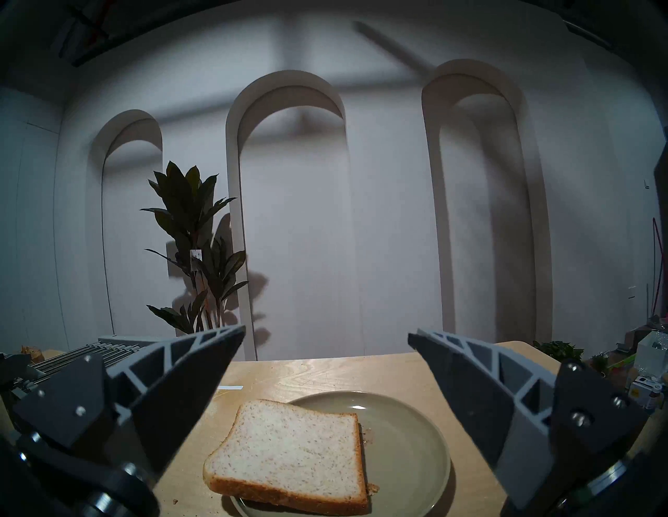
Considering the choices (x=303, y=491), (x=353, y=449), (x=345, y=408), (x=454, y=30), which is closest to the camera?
(x=303, y=491)

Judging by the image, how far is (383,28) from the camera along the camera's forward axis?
1.526 meters

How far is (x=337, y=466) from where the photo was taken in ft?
0.641

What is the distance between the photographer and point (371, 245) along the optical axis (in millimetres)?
1573

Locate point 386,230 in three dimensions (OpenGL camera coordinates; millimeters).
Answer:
(342, 180, -1564)

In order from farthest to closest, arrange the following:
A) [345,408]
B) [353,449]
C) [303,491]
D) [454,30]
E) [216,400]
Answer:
[454,30] → [216,400] → [345,408] → [353,449] → [303,491]

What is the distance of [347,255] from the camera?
176.4 centimetres

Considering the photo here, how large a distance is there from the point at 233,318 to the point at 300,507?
1.619 meters

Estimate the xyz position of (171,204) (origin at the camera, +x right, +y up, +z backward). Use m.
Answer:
(-0.882, 0.305, -1.324)

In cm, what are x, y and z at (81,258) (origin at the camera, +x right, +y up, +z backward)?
(-203.0, 1.1, -173.0)

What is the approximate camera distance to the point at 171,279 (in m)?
1.655

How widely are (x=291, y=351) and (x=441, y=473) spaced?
176.0 cm

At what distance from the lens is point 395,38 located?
1523 millimetres

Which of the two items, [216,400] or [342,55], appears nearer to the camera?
[216,400]

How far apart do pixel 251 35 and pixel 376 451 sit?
235.1cm

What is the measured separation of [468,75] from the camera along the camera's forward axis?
5.502 feet

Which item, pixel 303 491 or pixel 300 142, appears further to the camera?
pixel 300 142

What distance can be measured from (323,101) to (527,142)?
1.495m

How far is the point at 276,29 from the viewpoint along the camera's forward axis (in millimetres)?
1570

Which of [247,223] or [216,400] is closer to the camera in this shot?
[216,400]

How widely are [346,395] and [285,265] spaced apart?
5.041 feet

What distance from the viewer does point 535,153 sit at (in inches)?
59.45

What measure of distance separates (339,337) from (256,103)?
1824mm
